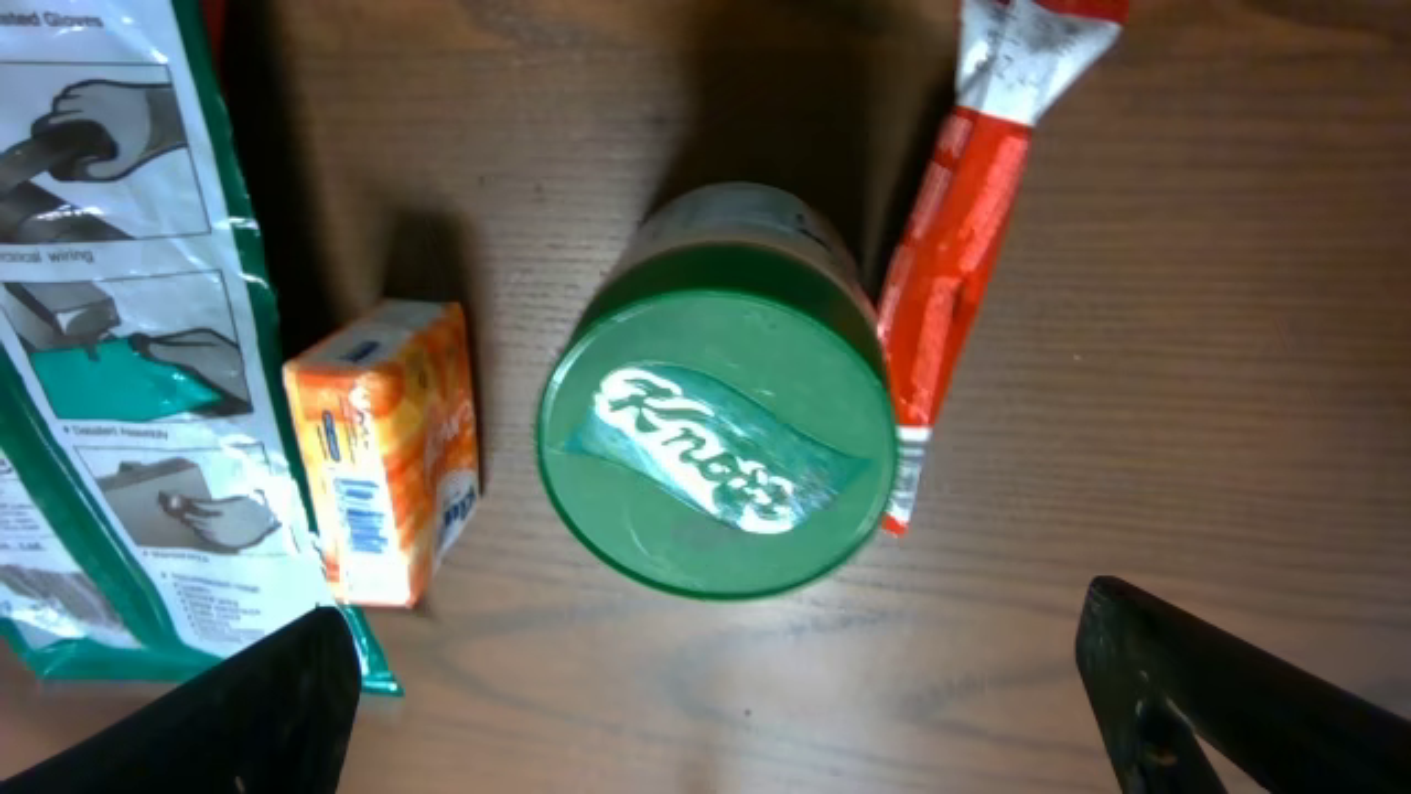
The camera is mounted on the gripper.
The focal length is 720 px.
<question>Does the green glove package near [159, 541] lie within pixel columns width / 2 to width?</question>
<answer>No</answer>
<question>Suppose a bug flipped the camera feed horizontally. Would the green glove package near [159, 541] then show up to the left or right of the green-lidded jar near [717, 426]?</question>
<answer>Right</answer>
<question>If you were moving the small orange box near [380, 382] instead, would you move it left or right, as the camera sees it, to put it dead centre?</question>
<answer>Right</answer>
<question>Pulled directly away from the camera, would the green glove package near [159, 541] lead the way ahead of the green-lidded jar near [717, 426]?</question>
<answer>Yes</answer>
